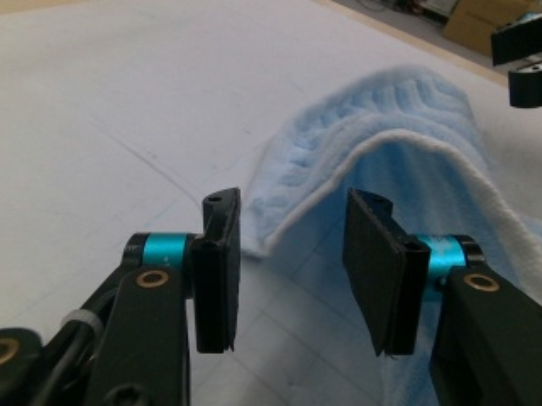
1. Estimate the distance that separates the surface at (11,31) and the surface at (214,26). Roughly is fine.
Around 15 centimeters, point to point.
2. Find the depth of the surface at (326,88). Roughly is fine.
About 27 centimeters from the camera.
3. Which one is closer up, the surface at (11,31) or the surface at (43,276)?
The surface at (43,276), it seems.
